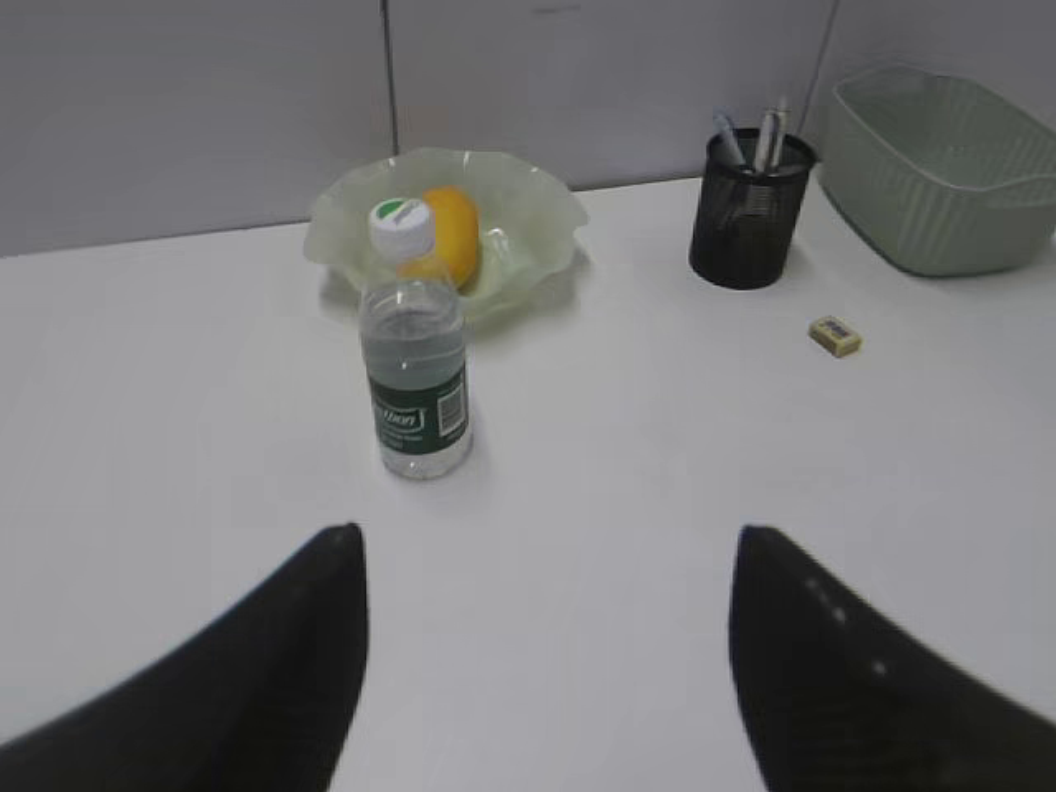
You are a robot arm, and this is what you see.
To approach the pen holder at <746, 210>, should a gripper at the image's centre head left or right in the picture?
right
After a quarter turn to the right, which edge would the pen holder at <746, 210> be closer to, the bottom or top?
bottom
